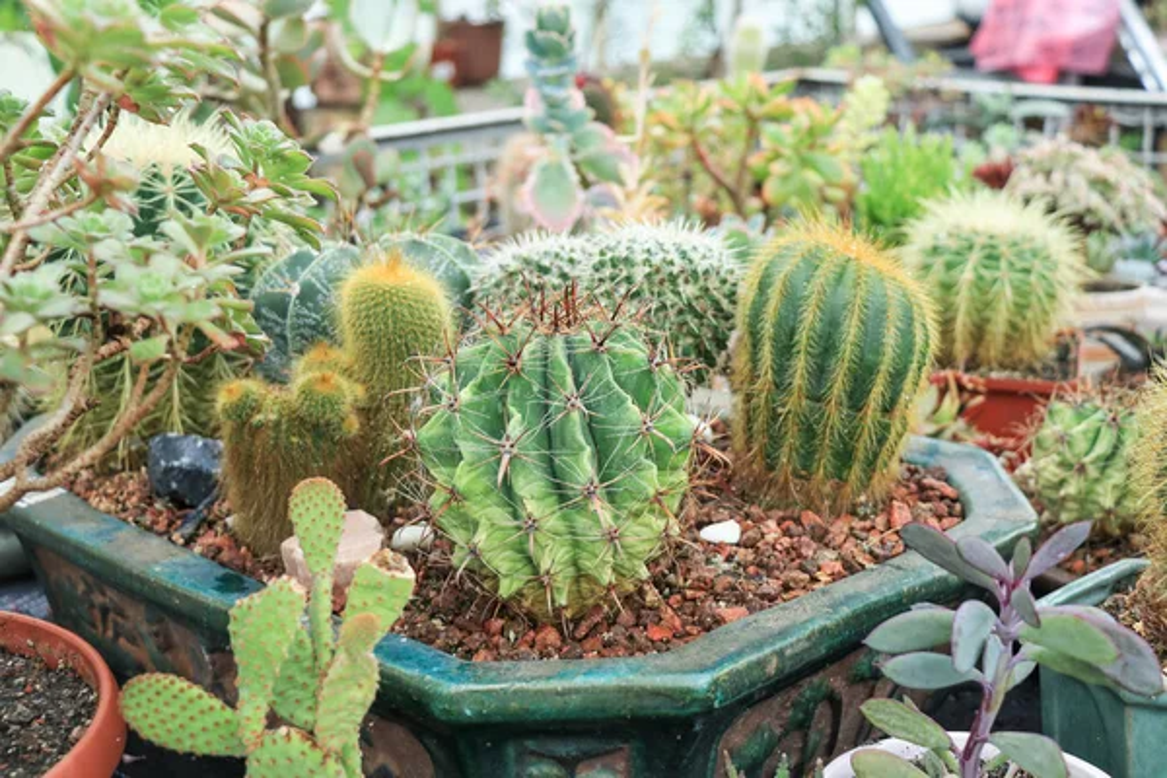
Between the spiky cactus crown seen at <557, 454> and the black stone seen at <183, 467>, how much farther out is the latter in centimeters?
16.8
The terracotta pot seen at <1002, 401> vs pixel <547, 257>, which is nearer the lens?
pixel <547, 257>
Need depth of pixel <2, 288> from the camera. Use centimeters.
72.7
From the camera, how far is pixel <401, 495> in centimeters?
95.8
